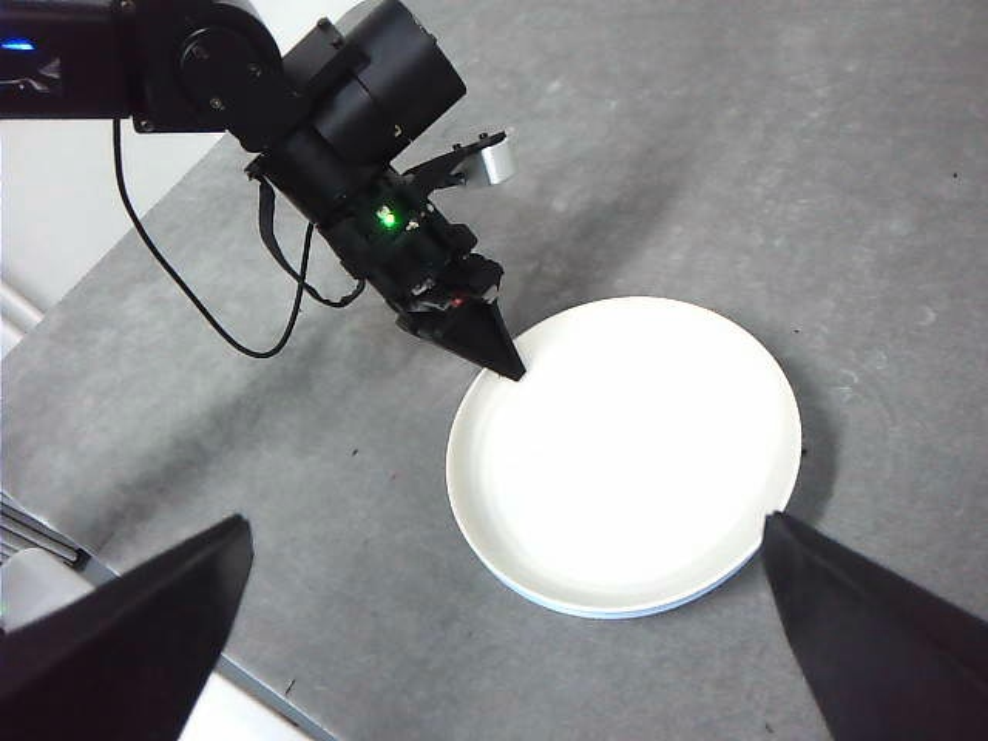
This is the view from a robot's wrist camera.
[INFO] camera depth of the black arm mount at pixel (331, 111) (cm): 35.3
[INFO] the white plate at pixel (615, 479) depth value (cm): 41.6
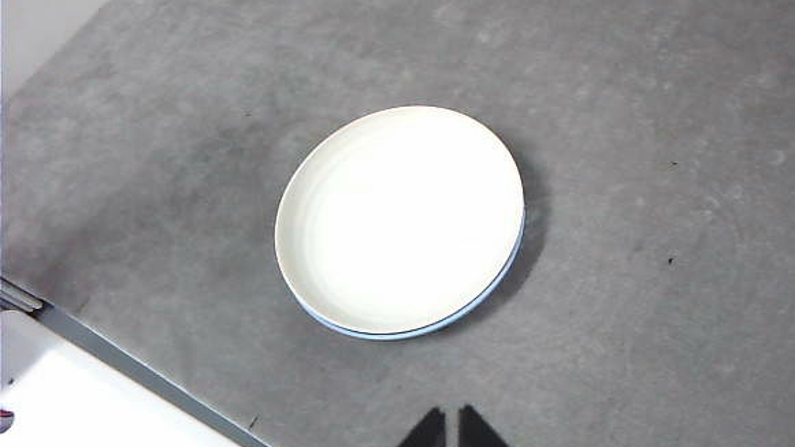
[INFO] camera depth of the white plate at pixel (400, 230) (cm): 50.2
